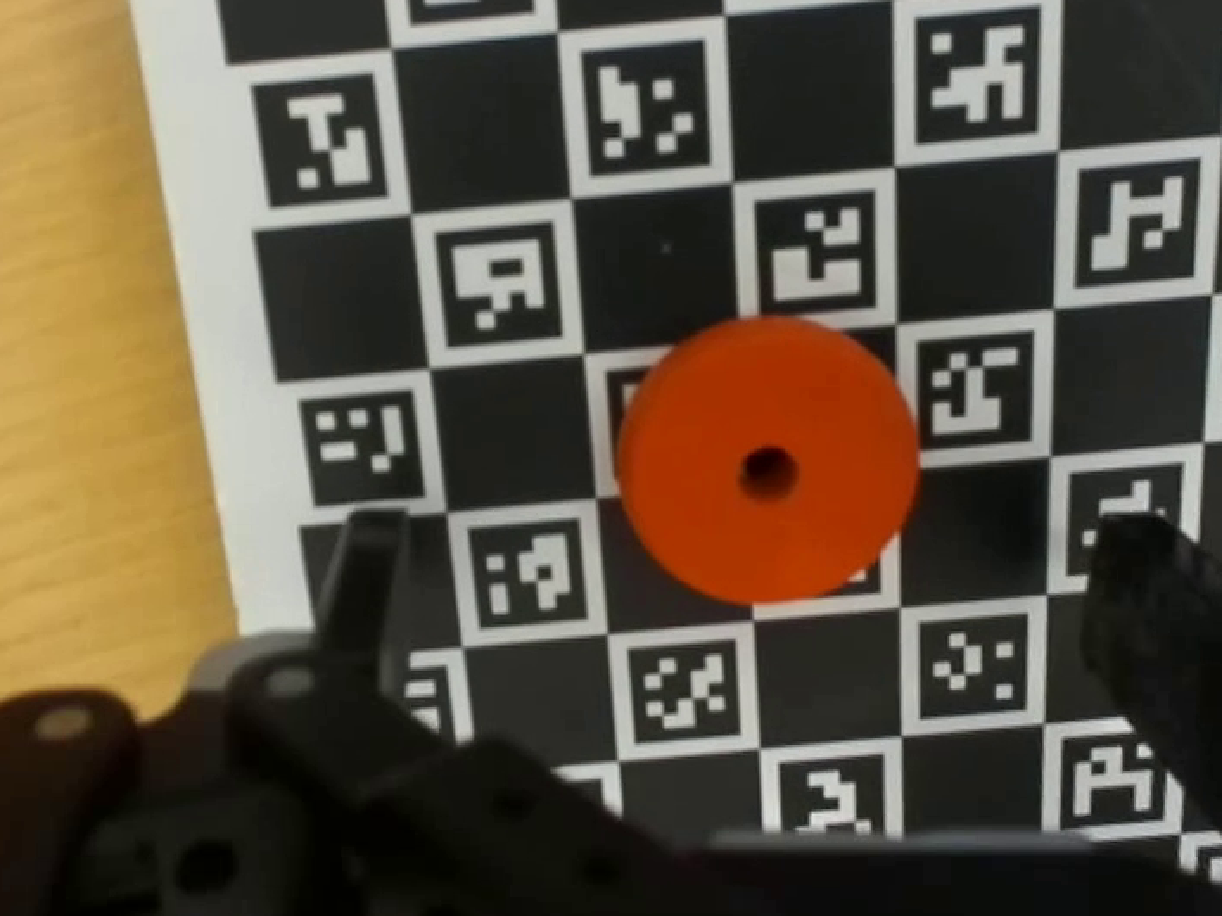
**Question:** Before I pick it up, is the orange disc at pixel 764,448 wider than 0.02 m? Write 1 for yes and 0 for no.
**Answer:** 1

